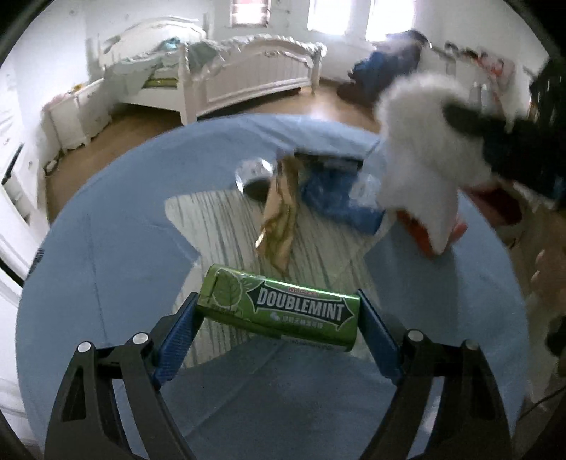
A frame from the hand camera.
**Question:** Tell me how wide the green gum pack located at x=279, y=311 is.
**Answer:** Something like 2.6 cm.

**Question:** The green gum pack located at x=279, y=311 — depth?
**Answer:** 9.2 cm.

